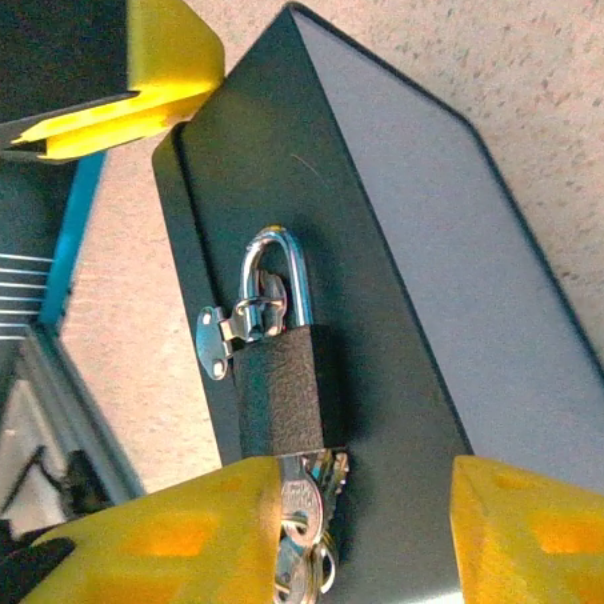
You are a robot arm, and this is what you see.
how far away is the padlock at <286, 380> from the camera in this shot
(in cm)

12.3cm

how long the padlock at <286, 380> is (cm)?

5.7cm

